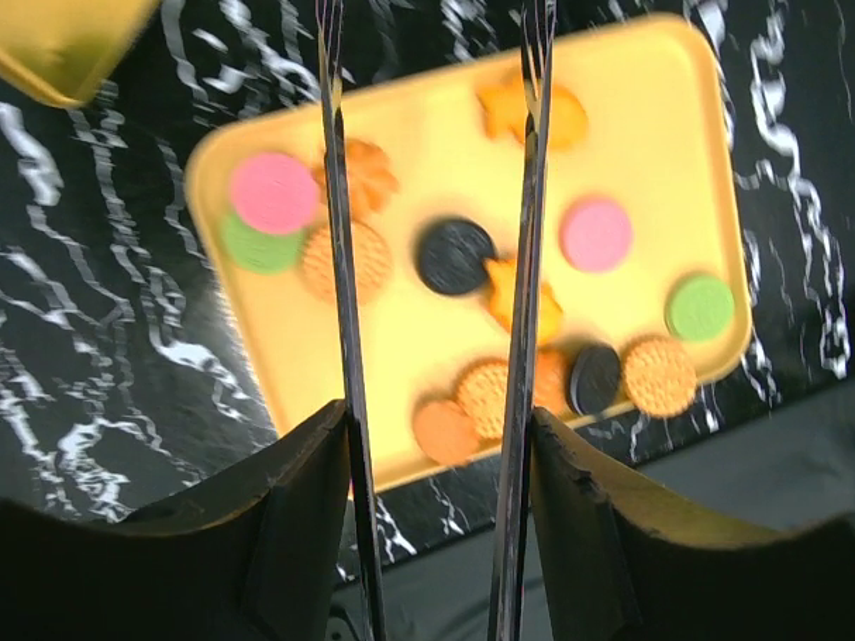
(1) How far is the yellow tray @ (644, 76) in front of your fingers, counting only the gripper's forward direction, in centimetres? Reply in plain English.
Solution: Projected onto the approach axis, the distance from the fingertips to the yellow tray @ (644, 76) comes to 24.8 cm.
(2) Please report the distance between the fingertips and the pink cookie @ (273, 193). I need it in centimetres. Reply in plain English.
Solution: From the end effector fingertips to the pink cookie @ (273, 193) it is 19.3 cm.
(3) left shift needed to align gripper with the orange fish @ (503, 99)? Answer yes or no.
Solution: No
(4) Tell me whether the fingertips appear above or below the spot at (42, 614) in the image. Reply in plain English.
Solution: The fingertips appear above the spot at (42, 614) in the image.
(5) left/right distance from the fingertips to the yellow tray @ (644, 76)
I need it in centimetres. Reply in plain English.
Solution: In the left-right direction, the yellow tray @ (644, 76) is displaced from the claw by 11.7 cm to the right.
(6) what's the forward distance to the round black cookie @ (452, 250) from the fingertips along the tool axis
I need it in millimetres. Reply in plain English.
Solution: Only counting the approach direction, the round black cookie @ (452, 250) is forward of the fingertip plane by 163 mm.
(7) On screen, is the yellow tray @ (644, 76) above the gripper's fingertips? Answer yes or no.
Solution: Yes.
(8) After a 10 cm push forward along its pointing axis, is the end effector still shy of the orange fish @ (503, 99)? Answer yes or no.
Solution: Yes
